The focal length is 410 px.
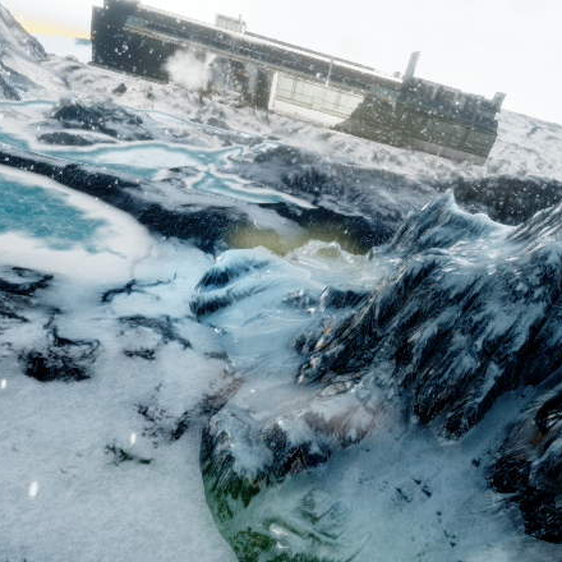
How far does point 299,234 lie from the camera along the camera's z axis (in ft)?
44.6

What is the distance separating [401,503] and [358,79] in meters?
36.0

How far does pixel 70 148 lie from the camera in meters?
17.7

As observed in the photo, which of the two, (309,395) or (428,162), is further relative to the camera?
(428,162)

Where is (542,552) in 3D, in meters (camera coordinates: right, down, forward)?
(2.32, 2.41, 3.32)

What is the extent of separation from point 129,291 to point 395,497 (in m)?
6.93

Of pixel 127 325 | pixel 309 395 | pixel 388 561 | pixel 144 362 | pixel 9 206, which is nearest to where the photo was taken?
pixel 388 561

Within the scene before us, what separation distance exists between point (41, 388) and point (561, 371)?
6.96m

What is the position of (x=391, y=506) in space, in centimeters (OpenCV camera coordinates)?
(120, 245, 418)

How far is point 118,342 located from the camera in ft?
23.5

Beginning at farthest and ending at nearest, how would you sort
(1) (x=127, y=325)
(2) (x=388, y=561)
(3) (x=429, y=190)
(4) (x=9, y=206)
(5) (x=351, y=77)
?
(5) (x=351, y=77) → (3) (x=429, y=190) → (4) (x=9, y=206) → (1) (x=127, y=325) → (2) (x=388, y=561)

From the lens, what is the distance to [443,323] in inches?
199

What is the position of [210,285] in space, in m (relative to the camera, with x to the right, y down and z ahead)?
(-1.63, 0.15, 9.65)

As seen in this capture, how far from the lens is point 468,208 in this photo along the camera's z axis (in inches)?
888

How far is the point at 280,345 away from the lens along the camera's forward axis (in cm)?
752

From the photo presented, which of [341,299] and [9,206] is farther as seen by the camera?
[9,206]

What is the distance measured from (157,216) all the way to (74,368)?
282 inches

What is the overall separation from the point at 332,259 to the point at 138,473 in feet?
24.2

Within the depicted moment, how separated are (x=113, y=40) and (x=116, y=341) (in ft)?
111

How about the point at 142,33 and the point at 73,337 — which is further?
the point at 142,33

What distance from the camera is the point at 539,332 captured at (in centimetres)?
461

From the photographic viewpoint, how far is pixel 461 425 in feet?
14.4

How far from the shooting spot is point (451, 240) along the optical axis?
855 cm
